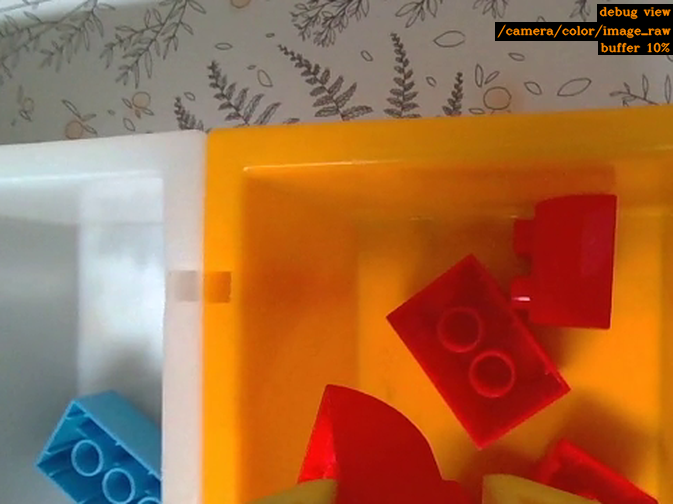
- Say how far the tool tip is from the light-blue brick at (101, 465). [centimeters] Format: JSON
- {"answer_cm": 14.7}
